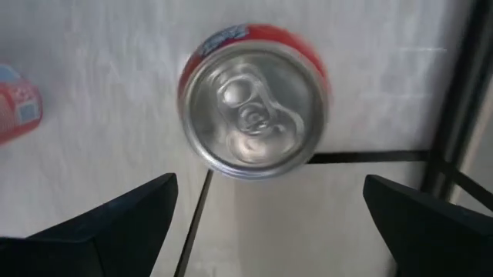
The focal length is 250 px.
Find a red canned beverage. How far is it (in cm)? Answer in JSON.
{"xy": [254, 88], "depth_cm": 9.7}
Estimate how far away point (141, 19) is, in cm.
20.2
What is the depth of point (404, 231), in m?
0.08
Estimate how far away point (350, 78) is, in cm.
22.7
